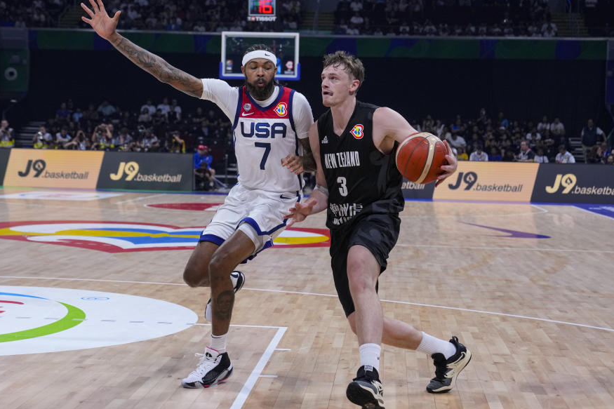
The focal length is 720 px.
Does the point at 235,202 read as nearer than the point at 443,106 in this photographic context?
Yes

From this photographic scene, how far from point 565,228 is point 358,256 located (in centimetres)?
1128

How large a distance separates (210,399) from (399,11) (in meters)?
28.5

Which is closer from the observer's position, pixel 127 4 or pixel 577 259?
pixel 577 259

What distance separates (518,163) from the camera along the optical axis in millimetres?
20817

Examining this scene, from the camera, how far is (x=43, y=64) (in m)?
32.8

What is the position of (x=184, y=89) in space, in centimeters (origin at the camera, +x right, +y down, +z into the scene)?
(-82, -77, 484)

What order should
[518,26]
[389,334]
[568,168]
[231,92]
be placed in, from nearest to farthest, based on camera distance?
[389,334], [231,92], [568,168], [518,26]

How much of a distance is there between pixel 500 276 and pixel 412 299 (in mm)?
1916

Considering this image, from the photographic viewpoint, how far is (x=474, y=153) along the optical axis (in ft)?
74.4

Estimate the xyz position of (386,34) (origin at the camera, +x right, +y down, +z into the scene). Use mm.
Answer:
(3310, -7025, 29770)

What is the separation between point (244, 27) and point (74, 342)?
24984 mm

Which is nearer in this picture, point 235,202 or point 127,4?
point 235,202

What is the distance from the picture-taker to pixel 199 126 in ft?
94.5

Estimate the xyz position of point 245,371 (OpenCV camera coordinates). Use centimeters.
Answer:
(-40, 107, 461)

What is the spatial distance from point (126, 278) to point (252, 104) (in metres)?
3.71

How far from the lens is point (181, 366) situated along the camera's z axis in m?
4.68

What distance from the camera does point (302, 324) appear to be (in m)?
5.97

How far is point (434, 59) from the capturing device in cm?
3187

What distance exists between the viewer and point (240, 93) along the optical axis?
492 cm

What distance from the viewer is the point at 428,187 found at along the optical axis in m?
20.7

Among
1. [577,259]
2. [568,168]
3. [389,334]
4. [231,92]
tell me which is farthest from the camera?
[568,168]

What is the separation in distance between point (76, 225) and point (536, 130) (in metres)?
20.6
